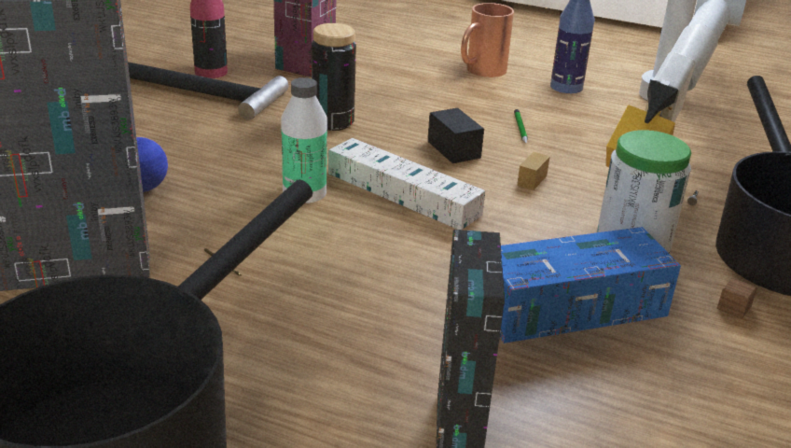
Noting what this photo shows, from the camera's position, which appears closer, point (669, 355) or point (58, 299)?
point (58, 299)

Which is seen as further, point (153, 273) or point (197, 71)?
point (197, 71)

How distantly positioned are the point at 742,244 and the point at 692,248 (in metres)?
0.07

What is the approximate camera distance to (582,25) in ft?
4.49

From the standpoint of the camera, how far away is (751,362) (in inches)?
34.51

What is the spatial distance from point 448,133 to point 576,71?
324 millimetres

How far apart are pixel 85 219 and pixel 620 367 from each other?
54.7 cm

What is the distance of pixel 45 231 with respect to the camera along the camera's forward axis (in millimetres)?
894

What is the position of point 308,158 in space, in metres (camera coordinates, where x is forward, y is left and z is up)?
(1.065, 0.104, 0.078)

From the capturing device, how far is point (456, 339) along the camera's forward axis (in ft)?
2.19

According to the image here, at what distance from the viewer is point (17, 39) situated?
791mm

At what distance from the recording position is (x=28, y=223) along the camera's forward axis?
885 millimetres

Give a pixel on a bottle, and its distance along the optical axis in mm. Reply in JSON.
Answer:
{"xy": [304, 139], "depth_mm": 1051}

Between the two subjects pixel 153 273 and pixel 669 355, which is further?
pixel 153 273

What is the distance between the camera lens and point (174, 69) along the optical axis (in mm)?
1435

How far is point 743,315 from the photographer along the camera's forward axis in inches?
36.82

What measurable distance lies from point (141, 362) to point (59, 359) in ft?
0.23

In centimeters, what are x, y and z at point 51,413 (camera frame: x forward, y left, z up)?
(76.9, 29.5, -16.2)
